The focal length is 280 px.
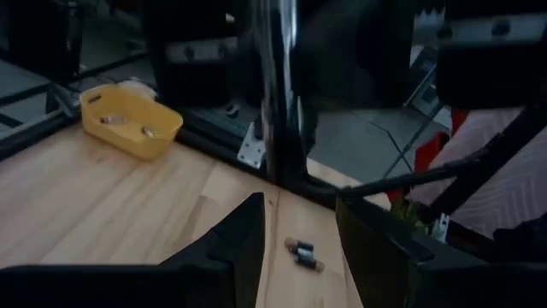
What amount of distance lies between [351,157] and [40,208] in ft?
8.854

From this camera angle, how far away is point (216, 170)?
0.544 meters

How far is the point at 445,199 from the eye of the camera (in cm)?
58.2

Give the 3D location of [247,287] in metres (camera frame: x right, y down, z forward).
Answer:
(-0.007, 0.034, 0.072)

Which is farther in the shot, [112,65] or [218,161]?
[112,65]

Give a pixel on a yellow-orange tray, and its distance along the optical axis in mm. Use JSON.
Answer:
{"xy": [128, 120], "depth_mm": 532}

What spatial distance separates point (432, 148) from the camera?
156.3cm

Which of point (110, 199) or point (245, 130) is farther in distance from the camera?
point (245, 130)

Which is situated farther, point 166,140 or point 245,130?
point 245,130

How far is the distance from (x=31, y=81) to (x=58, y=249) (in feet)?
6.928

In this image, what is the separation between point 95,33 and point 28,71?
106.3 cm

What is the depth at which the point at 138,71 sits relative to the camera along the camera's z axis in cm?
254.2

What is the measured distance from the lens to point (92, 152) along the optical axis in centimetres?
43.7

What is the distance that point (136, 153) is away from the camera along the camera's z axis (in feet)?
1.526

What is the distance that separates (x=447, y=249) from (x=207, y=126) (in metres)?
0.591

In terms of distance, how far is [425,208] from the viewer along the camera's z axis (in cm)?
58.5

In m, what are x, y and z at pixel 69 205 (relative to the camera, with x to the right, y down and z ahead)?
(-0.263, 0.063, 0.349)

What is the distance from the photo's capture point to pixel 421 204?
589mm
